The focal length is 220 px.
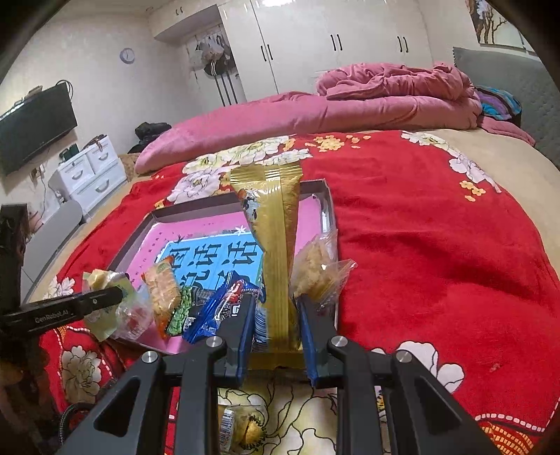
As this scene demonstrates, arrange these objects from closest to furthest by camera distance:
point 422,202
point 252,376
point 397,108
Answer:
point 252,376 → point 422,202 → point 397,108

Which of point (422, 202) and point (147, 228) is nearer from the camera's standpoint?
point (422, 202)

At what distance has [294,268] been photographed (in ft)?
0.509

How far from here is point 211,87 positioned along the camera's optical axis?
2556 mm

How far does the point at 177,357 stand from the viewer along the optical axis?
2.76 inches

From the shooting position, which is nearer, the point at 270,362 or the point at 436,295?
the point at 270,362

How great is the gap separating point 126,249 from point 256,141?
0.417m

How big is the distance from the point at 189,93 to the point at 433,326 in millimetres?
3656

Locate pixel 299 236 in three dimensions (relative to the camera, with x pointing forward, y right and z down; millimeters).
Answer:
(236, 24, -9)

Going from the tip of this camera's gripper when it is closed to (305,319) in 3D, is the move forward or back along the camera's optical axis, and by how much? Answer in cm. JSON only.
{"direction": "back", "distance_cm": 3.5}

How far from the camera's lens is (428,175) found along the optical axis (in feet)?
0.822

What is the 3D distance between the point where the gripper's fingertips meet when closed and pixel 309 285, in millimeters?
24

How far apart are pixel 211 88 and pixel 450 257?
3.625m

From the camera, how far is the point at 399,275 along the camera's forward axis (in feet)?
0.556

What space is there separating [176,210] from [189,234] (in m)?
0.068

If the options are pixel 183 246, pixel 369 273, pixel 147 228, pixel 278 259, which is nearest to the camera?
pixel 278 259

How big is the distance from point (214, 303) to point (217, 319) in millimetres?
14

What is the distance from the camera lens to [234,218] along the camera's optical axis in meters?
0.298

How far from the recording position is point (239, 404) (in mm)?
122

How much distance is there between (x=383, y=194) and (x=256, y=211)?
20.5cm

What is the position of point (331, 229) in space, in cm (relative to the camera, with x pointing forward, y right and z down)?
(20.6, 5.3, -1.5)

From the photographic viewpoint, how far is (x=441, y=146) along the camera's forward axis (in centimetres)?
30.4

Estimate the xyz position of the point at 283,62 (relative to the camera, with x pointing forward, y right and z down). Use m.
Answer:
(1.801, 0.067, -2.083)

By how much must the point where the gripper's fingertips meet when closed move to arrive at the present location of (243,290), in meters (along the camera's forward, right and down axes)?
(0.023, -0.026, -0.003)

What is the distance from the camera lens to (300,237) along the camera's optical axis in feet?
0.770

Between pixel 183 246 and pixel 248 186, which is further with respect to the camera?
pixel 183 246

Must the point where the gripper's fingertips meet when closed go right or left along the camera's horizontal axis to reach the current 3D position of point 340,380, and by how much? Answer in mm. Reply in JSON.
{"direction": "right", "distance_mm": 21}
